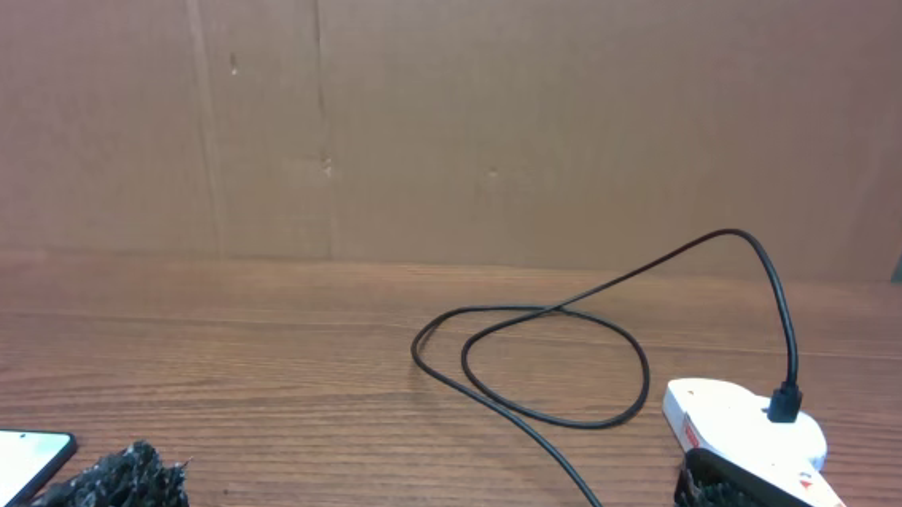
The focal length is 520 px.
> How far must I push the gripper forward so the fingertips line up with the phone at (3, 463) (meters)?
0.177 m
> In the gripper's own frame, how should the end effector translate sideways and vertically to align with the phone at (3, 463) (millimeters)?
left 273 mm, down 169 mm
